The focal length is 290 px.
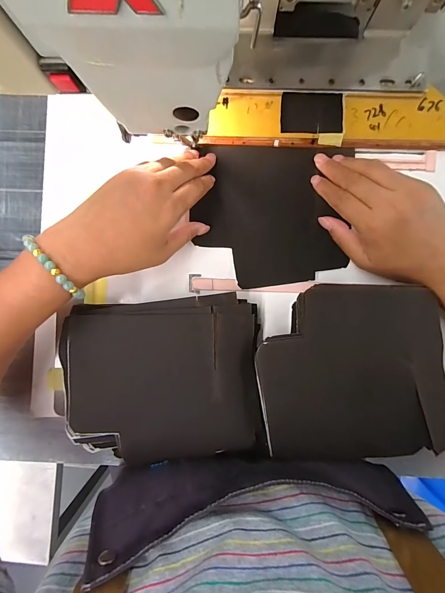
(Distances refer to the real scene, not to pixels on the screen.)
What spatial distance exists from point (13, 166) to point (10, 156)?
11 mm

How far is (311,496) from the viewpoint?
0.225m

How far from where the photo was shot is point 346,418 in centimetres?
26.3

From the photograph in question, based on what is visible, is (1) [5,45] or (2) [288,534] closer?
(1) [5,45]

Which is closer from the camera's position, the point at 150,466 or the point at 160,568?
the point at 160,568

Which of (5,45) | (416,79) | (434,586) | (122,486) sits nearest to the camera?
(5,45)

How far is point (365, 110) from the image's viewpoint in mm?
294

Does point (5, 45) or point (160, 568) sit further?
point (160, 568)

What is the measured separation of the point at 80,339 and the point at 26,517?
1.829 ft

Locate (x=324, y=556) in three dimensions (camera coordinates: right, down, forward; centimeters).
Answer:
(6.9, 17.7, 19.7)

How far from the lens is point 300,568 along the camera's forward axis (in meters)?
0.189

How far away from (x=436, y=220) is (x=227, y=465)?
0.285 metres

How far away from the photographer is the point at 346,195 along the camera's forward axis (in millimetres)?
269

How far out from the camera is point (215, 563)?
186 mm

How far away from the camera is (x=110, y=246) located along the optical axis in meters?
0.228

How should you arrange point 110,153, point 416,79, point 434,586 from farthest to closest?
point 110,153
point 416,79
point 434,586

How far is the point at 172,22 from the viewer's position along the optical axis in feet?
0.389

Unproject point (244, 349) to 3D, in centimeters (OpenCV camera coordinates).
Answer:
(2.1, 5.1, 27.4)

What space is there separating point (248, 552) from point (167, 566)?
2.18 inches

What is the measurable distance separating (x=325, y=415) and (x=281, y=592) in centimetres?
12.8

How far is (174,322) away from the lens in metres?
0.270

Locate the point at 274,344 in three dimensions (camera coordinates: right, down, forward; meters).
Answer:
(0.048, 0.044, 0.265)

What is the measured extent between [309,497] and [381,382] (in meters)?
0.115
